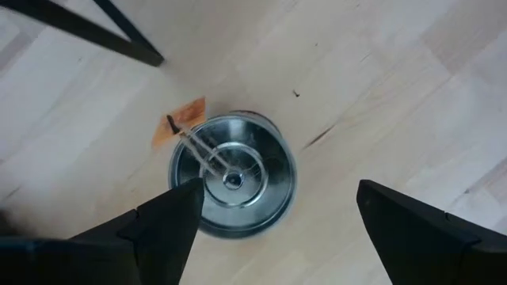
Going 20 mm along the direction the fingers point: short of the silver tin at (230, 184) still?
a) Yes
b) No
a
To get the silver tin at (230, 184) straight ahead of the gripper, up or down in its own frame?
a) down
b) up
a
